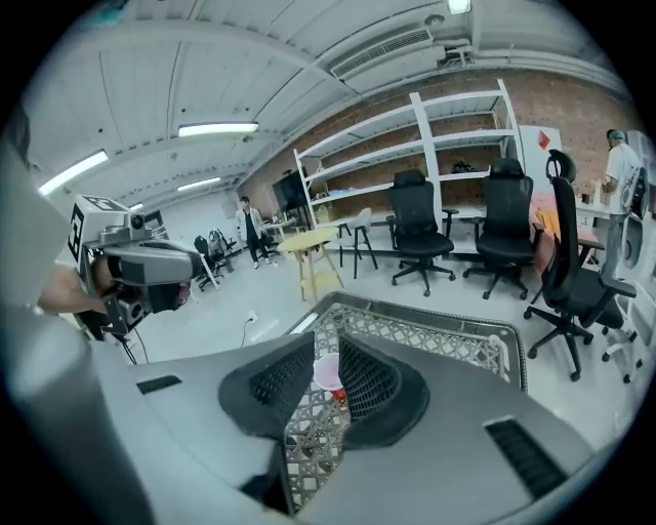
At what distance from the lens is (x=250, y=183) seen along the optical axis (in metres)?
4.62

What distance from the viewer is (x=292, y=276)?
246.6 centimetres

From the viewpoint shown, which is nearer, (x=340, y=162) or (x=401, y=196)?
(x=401, y=196)

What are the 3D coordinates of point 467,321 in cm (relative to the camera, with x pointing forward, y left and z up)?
(31.6, -37.3, -16.7)

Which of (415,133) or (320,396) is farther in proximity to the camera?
(415,133)

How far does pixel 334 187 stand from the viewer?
2.85 m

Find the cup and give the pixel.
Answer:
(328,372)

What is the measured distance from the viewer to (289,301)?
1814 millimetres

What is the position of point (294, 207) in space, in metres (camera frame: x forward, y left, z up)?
(3.275, 0.750, 1.138)

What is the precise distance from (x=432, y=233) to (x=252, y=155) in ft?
15.77

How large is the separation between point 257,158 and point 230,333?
4613mm

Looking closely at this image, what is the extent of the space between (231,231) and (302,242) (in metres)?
5.56

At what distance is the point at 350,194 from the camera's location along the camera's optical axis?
213.3 cm

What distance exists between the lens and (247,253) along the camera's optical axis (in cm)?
491.7

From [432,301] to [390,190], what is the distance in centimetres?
121.8

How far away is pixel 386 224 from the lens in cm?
259.4

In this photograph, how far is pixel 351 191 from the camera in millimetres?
2167

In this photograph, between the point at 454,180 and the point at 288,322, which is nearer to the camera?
the point at 288,322
